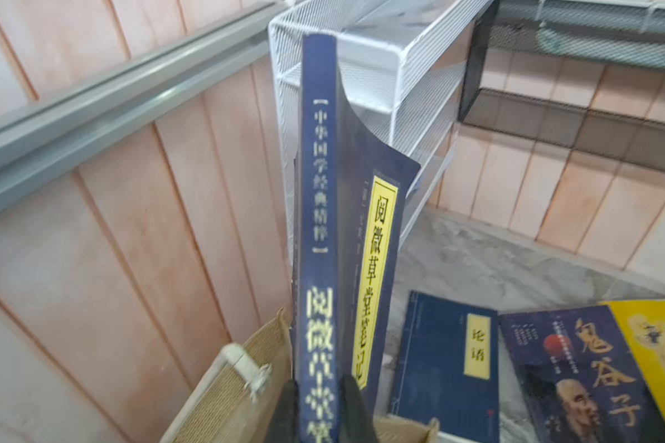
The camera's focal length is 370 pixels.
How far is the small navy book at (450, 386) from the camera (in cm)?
49.8
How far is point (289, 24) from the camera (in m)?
0.317
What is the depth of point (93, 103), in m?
0.228
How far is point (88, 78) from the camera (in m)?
0.251
